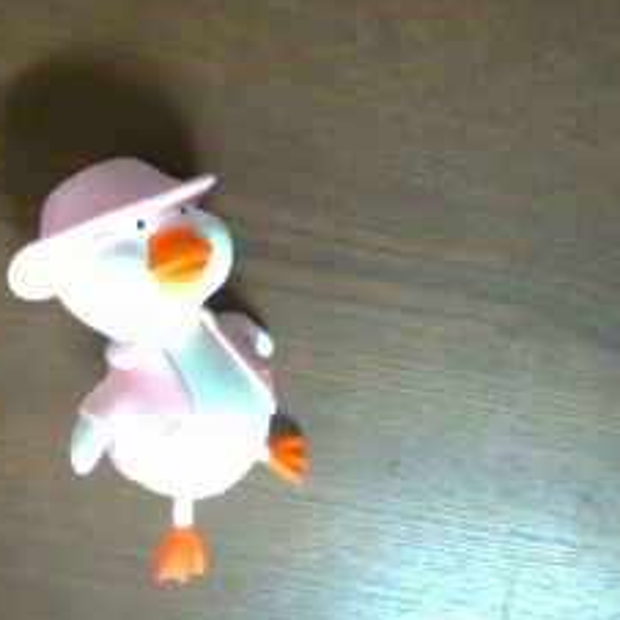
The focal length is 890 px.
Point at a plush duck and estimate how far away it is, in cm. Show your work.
Position in the image: (127, 256)
Edge pixels: (90, 167), (205, 499)
Size in pixels = √((205 − 90)² + (499 − 167)²) = 351 px
Physical size ≈ 10.5 cm
Depth = focal length × physical size / size in pixels = 890 × 10.5 / 351 = 26.6 cm
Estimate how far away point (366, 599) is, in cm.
32.2
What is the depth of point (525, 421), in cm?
31.8
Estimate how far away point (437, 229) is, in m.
0.306
